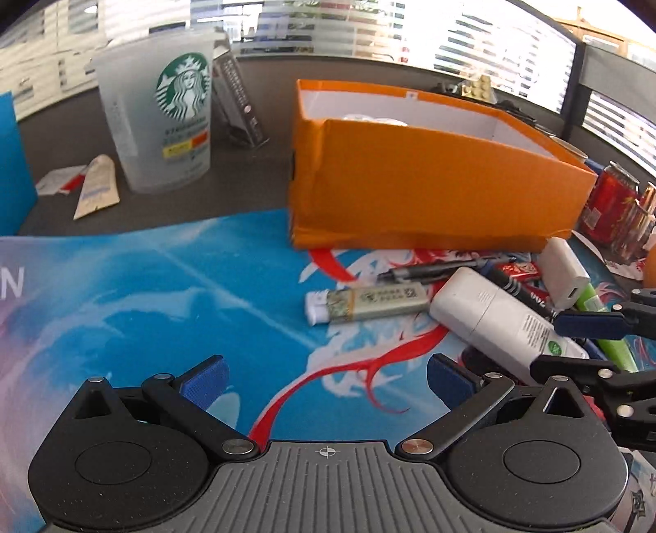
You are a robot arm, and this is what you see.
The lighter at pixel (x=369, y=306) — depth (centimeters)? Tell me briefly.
The depth of the lighter at pixel (x=369, y=306) is 19.1 cm.

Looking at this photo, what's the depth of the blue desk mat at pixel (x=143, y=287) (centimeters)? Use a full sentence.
From the viewpoint of this photo, the blue desk mat at pixel (x=143, y=287) is 19.7 cm away.

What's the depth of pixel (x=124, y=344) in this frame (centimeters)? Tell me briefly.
In camera coordinates, pixel (x=124, y=344) has a depth of 16.2 cm.

